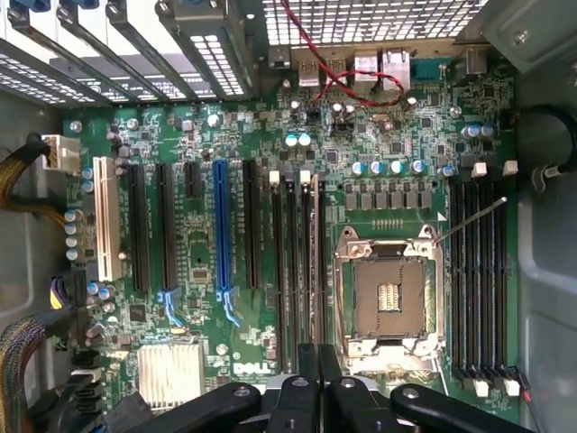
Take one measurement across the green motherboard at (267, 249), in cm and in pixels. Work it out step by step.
Actual size ≈ 28.1 cm
Edges: (120, 252), (515, 244)
Size in pixels = √((515 - 120)² + (252 - 244)²) = 395 px
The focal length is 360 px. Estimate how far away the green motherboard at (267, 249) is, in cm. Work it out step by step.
Depth = focal length · actual size / size in pixels = 360 · 28.1 / 395 = 25.6 cm
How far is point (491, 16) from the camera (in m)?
0.181
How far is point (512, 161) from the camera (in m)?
0.229
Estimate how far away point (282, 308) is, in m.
0.255
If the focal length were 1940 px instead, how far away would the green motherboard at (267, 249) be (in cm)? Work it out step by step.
Depth = focal length · actual size / size in pixels = 1940 · 28.1 / 395 = 138.0 cm
